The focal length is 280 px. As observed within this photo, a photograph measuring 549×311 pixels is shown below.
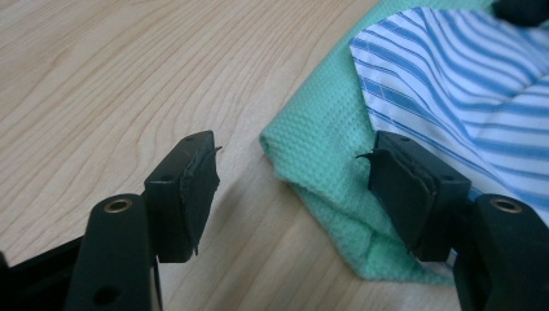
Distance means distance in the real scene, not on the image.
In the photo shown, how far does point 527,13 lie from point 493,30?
12 mm

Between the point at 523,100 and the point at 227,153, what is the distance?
122mm

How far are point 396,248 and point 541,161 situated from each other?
2.51 inches

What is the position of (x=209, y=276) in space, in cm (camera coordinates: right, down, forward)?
(-2.4, 4.4, 10.1)

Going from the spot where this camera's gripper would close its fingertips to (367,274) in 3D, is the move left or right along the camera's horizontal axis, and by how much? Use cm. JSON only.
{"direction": "right", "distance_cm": 2.2}

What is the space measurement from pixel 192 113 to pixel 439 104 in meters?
0.10

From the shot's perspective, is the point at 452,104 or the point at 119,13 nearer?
the point at 452,104

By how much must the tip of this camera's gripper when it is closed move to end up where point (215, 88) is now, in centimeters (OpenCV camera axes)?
(-3.9, -3.5, 2.5)

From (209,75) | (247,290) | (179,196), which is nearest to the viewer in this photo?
(179,196)

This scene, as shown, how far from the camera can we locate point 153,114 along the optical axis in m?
0.13

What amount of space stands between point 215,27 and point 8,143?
0.366ft

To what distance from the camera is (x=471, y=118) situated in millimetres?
111

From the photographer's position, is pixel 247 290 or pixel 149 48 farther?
pixel 149 48

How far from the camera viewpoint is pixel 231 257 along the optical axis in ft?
0.34

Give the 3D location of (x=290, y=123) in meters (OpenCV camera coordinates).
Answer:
(0.006, -0.012, 0.102)

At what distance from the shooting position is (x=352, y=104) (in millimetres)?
105

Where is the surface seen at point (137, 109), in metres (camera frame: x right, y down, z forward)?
(-0.064, -0.022, 0.132)

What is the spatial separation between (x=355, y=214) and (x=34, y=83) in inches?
6.37

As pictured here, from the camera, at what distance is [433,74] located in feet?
0.38

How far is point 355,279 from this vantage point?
101mm

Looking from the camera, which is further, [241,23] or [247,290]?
[241,23]

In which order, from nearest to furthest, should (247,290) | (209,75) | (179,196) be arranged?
1. (179,196)
2. (247,290)
3. (209,75)

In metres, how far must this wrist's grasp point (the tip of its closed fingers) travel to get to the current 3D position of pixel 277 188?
0.01

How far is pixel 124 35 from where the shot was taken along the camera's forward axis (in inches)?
5.96

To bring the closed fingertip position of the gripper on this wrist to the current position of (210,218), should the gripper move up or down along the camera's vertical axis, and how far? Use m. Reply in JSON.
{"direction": "down", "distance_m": 0.023}

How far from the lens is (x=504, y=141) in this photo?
0.10m

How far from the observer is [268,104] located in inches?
5.25
